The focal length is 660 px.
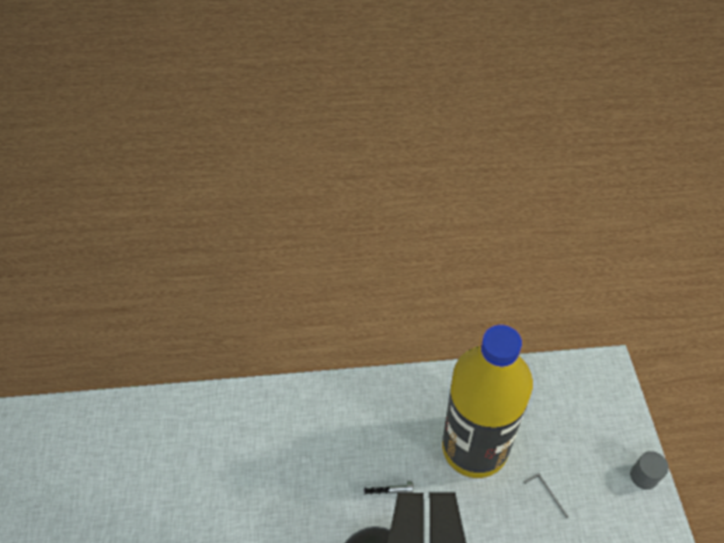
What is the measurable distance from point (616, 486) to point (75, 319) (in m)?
1.444

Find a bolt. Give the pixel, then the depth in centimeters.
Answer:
(390, 488), 61.5 centimeters

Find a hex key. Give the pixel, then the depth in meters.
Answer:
(547, 490), 0.616 meters

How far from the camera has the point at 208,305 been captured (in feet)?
5.603

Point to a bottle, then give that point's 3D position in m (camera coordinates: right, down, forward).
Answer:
(486, 404), at (0.100, 0.107, 0.517)

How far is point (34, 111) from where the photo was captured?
2.201 meters

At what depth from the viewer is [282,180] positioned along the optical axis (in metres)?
1.979

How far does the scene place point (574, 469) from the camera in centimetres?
62.9

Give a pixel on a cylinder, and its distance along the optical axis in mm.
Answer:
(648, 470), 594 mm

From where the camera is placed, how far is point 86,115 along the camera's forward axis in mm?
2182

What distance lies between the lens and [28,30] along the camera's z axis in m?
2.482

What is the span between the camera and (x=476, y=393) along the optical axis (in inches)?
20.39

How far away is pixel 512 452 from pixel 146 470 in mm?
359

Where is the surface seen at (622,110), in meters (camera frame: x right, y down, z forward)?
(0.870, -0.538, 2.141)

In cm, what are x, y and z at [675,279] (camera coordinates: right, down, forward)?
(84.7, 2.2, 170.1)

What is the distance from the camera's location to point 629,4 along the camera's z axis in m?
2.532
